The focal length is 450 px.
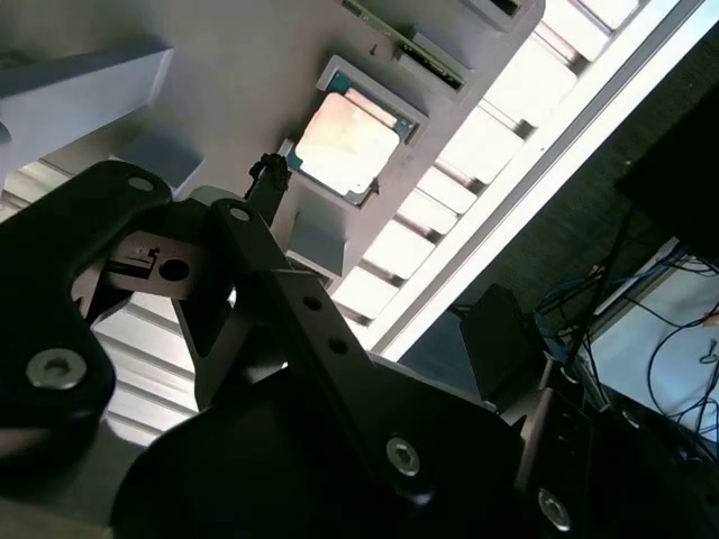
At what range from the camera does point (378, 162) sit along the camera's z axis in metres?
0.23

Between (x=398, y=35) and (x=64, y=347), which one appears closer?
(x=64, y=347)

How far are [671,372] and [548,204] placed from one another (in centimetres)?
65.1

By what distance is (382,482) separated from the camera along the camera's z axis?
61 mm

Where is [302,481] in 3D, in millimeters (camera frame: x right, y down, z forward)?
(-8, 31, 63)

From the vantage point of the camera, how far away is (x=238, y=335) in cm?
9.6

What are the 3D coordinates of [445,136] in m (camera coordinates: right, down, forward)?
(0.047, -0.069, 0.237)

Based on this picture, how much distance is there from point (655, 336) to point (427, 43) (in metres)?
1.33

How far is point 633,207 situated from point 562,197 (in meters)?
0.19

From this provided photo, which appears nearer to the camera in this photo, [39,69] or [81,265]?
[81,265]

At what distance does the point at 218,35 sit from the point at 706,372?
1607 millimetres

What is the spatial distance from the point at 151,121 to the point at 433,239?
175 mm

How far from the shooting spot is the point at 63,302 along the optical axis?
0.218ft

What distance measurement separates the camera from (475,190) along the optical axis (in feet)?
0.86

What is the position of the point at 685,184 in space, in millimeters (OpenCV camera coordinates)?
(723, -179, 970)

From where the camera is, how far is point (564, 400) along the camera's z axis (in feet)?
0.33

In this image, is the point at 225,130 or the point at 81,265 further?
the point at 225,130

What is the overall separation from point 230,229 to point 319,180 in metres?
0.14

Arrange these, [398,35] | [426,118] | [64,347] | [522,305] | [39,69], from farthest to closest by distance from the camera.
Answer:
[522,305] → [426,118] → [398,35] → [39,69] → [64,347]

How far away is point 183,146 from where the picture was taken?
24.2cm

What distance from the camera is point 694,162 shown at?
3.210 ft

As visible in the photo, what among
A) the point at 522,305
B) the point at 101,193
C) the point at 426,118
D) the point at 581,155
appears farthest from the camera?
the point at 522,305

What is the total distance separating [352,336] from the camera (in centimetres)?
8.6
